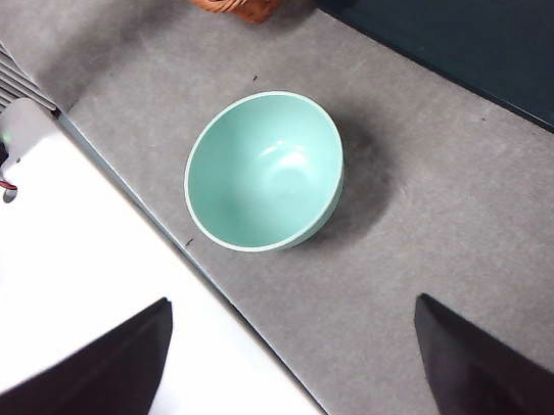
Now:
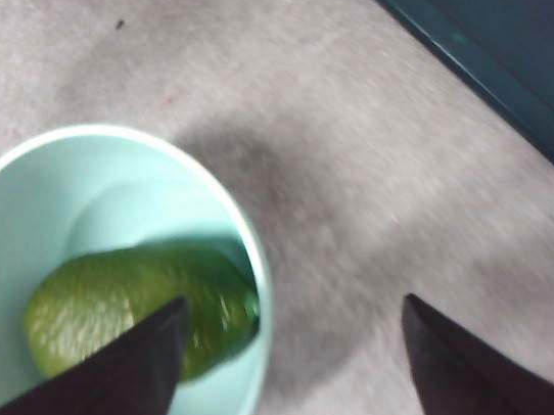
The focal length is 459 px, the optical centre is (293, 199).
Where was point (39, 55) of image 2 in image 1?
[214, 99]
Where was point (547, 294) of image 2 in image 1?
[486, 154]
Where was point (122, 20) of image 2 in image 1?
[256, 76]
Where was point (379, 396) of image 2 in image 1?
[406, 223]
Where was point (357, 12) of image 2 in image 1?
[372, 50]
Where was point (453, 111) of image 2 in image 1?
[425, 82]
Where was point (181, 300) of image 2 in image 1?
on the gripper
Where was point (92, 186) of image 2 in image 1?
[250, 138]
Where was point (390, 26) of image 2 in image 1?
[389, 52]
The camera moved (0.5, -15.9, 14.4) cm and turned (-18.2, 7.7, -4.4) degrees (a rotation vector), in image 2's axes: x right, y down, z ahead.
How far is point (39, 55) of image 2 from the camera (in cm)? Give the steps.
Match in image 1: (214, 99)
Lens distortion: small
With the camera's turn undone = (214, 99) rotated by (18.2, -7.7, 4.4) degrees = (148, -88)
Shift in y = -88 - 55 = -143 px
Pixels from centre = -88 - 199 = -287 px
Depth = (focal length * move down - pixels from centre * move ahead) / shift = (459 * (-15.9) - (-287) * 14.4) / (-143) = (-7298.1 - (-4132.8)) / (-143) = -3165.3 / (-143) = 22.1 cm
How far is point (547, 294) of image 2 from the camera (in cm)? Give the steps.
Match in image 1: (486, 154)
Lens distortion: small
With the camera's turn undone = (486, 154) rotated by (18.2, -7.7, 4.4) degrees = (437, 16)
Shift in y = 16 - 294 = -278 px
Pixels from centre = 16 - 199 = -183 px
Depth = (focal length * move down - pixels from centre * move ahead) / shift = (459 * (-15.9) - (-183) * 14.4) / (-278) = (-7298.1 - (-2635.2)) / (-278) = -4662.9 / (-278) = 16.8 cm
